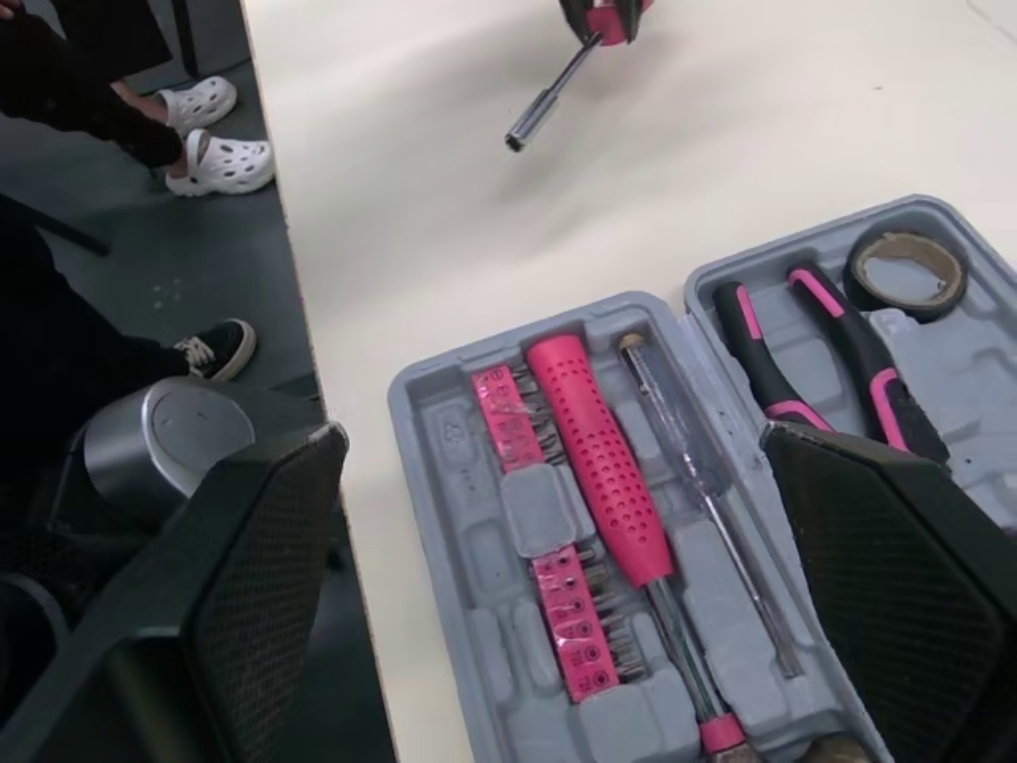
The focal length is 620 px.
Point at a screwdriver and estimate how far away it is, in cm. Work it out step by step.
Position in the image: (601, 460)
Edges: (618, 564), (668, 543)
Apparent span = sqrt((668 - 618)**2 + (564 - 543)**2) = 54 px
Actual span ~ 1.9 cm
Distance = focal length * actual span / apparent span = 620 * 1.9 / 54 = 21.8 cm
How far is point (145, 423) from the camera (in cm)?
32.0
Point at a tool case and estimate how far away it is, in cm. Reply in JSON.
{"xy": [493, 520], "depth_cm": 23.6}
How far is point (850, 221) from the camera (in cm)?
25.6
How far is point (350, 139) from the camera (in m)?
0.356
